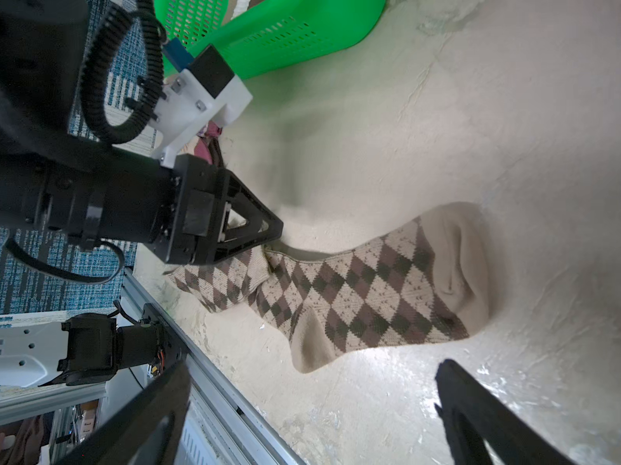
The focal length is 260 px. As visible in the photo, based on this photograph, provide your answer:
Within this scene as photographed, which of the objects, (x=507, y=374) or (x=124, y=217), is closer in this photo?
(x=507, y=374)

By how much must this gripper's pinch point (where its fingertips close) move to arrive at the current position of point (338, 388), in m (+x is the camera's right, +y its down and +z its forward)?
(0.023, 0.074, 0.128)

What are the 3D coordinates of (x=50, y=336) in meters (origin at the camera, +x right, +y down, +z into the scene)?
(-0.350, 0.130, 0.356)

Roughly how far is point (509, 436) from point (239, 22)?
26.6 centimetres

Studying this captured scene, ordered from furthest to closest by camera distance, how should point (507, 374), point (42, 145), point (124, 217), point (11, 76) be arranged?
point (124, 217), point (507, 374), point (42, 145), point (11, 76)

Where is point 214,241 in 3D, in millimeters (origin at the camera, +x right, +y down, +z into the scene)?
(-70, 6, 191)

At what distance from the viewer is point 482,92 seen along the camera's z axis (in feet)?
0.564

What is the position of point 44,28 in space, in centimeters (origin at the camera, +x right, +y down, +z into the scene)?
(-10.1, -7.3, 10.0)

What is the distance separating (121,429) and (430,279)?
0.577 ft

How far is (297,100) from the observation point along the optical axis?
0.974 ft

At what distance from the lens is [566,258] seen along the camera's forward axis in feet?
0.451

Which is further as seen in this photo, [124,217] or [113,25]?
[124,217]

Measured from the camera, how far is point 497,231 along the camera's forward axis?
159 millimetres

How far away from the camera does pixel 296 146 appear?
0.952 feet

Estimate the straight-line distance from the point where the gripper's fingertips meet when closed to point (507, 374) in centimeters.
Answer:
12.6

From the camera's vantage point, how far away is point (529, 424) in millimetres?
141

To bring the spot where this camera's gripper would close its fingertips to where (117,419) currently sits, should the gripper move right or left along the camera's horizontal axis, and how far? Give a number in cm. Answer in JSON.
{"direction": "left", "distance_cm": 5.1}

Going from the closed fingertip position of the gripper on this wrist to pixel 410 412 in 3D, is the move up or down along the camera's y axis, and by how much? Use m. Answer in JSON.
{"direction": "down", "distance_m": 0.068}

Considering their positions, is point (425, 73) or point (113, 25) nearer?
point (113, 25)

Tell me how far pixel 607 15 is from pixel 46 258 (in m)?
0.894

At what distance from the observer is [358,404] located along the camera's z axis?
0.210 metres

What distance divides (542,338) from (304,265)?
0.181m

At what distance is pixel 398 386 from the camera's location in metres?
0.190

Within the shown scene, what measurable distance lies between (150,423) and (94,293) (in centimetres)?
78.1

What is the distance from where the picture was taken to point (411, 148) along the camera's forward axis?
20.1 cm

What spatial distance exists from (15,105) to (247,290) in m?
0.238

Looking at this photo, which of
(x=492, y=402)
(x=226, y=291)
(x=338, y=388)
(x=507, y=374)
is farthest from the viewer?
(x=226, y=291)
